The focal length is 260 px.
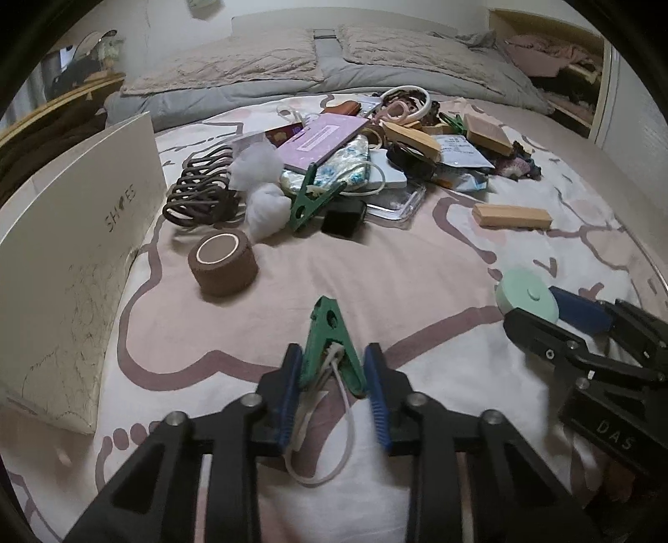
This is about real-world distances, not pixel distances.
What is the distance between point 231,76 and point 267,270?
0.810 metres

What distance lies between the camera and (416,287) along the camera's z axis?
0.144 metres

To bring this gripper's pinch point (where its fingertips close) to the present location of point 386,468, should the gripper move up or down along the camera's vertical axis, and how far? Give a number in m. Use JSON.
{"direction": "down", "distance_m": 0.040}

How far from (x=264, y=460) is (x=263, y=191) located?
17.1 centimetres

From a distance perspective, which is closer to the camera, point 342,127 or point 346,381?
point 346,381

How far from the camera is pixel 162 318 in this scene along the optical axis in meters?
0.140

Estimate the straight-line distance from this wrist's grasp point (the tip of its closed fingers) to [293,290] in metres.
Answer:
0.045

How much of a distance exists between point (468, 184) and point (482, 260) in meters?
0.106

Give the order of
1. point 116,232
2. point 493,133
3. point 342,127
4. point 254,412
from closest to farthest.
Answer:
point 254,412 → point 116,232 → point 342,127 → point 493,133

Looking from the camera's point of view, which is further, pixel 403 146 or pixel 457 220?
pixel 403 146

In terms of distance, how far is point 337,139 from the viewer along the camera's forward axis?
213mm

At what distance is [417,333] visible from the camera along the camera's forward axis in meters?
0.125

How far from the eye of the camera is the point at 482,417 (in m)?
0.065

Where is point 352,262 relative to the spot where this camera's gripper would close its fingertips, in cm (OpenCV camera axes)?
(1.4, -5.0, 3.1)

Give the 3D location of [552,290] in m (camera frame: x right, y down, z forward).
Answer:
(0.154, 0.002, 0.130)

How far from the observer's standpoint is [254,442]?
6.5cm

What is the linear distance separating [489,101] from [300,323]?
1152 mm

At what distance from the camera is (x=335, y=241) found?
0.573ft

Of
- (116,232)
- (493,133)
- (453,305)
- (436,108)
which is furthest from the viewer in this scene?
(436,108)

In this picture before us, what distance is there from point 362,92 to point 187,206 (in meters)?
0.807

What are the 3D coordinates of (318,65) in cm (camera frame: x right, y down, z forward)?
(-4.4, -73.4, 61.7)

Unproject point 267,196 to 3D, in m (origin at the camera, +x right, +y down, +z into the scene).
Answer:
(-0.046, -0.065, 0.173)

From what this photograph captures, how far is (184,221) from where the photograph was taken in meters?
0.188

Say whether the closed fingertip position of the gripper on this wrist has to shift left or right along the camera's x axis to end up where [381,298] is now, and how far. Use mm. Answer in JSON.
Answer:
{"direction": "right", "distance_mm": 28}

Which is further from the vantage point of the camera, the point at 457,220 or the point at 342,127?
the point at 342,127

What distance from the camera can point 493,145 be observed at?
0.236m

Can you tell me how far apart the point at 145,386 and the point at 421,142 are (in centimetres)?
30.7
